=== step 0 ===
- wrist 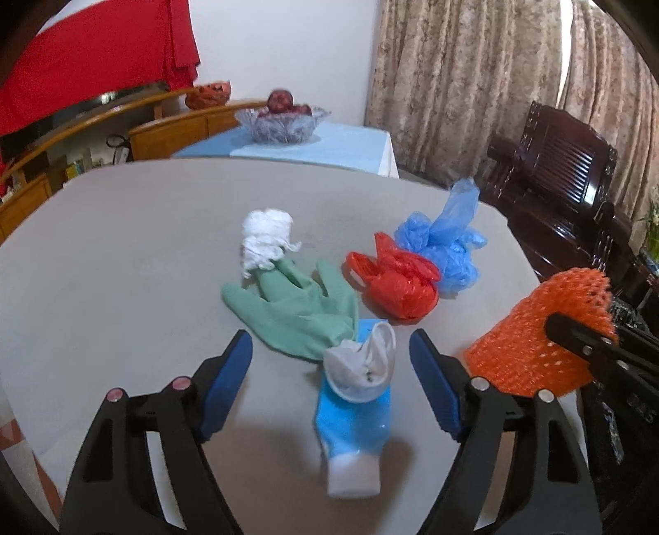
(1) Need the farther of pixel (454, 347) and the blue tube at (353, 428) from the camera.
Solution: pixel (454, 347)
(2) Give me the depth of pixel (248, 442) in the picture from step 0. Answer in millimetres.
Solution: 121
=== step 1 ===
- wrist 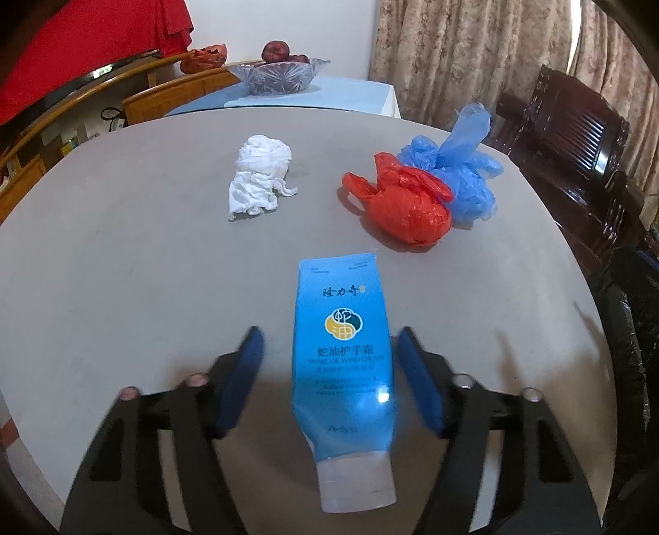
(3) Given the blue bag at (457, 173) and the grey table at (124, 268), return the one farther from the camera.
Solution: blue bag
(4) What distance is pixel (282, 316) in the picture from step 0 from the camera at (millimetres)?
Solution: 169
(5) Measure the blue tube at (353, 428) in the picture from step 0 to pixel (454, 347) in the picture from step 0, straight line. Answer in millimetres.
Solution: 109
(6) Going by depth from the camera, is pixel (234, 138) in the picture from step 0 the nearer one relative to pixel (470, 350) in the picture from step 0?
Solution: Nope
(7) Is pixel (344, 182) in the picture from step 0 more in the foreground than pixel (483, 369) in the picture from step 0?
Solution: Nope
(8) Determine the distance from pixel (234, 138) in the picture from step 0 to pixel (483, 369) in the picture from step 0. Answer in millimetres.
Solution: 788
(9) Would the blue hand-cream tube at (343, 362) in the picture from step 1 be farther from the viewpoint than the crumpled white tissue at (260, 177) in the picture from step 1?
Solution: Nope
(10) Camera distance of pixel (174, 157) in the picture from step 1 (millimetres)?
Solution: 262
